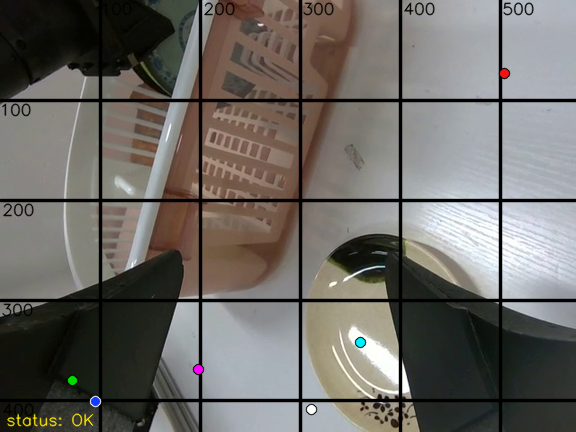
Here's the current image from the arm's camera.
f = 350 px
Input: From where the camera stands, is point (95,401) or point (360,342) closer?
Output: point (95,401)
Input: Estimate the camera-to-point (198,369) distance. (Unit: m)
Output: 0.472
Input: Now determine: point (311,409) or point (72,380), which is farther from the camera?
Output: point (311,409)
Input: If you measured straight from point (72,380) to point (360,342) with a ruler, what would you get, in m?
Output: 0.250
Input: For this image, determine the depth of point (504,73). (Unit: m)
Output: 0.246
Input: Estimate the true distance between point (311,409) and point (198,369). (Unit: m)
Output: 0.208
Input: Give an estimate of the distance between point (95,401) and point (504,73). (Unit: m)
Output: 0.291
